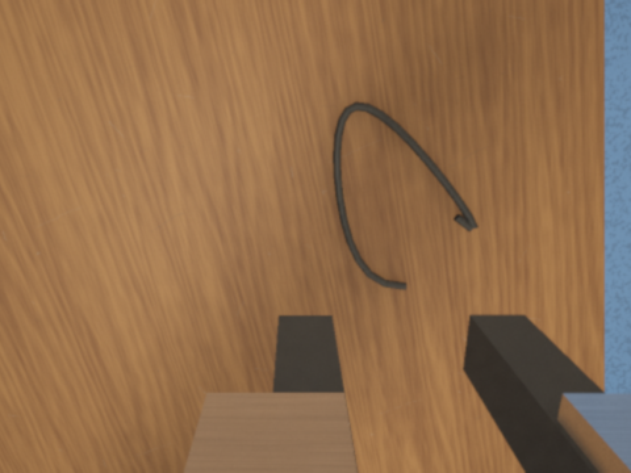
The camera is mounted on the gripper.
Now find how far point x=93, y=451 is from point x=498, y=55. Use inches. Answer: 18.1 inches
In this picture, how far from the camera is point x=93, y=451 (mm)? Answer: 390 millimeters
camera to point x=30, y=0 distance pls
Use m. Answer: 0.277 meters
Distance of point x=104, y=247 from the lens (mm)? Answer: 331 millimeters
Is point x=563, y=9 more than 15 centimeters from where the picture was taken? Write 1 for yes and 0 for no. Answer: 1
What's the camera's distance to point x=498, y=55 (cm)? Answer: 30.7 centimeters
